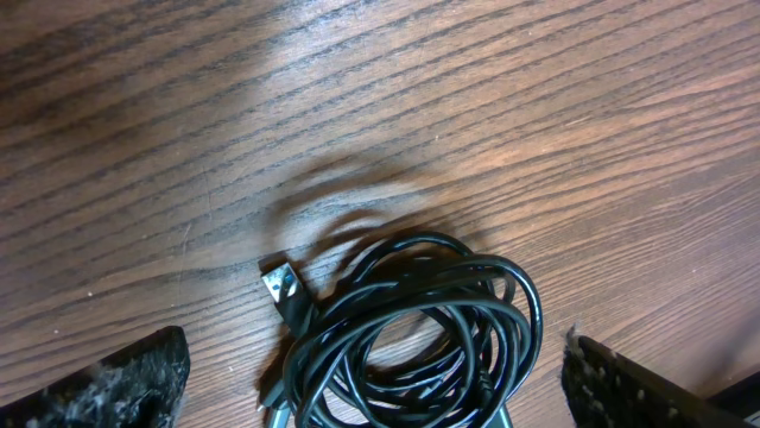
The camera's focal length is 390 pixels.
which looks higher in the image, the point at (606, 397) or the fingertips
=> the fingertips
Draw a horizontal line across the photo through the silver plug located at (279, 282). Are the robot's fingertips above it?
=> no
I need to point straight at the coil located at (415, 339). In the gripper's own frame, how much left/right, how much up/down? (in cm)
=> right by 1.8 cm and down by 7.5 cm
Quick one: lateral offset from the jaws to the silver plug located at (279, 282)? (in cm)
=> left by 3.8 cm
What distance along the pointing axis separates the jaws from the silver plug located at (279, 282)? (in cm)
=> 5.1 cm
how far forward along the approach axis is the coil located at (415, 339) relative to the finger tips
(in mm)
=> 82 mm
